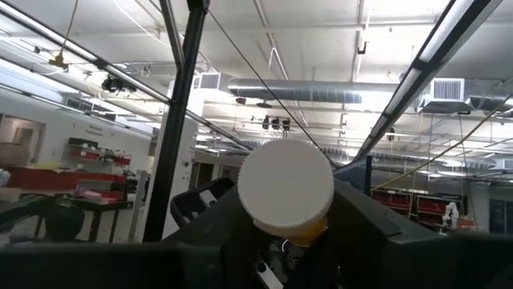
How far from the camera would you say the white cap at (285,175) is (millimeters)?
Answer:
68 mm, roughly.
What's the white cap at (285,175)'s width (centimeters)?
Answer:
Looks like 2.5 cm.
